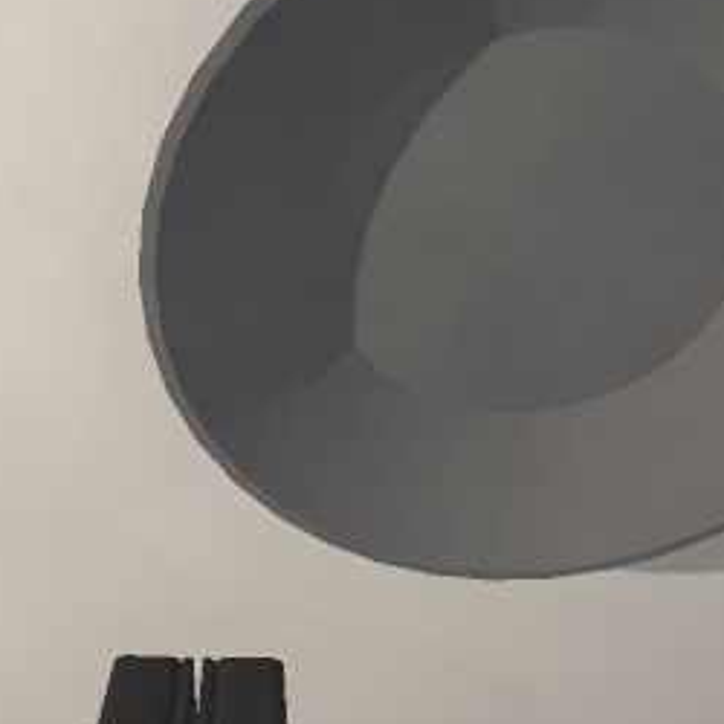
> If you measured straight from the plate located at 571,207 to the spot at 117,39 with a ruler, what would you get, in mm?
95 mm or so.
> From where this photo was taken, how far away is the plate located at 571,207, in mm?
Looks like 207 mm.
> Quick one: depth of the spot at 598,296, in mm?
That's 220 mm.
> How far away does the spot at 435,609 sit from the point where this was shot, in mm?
283 mm from the camera.
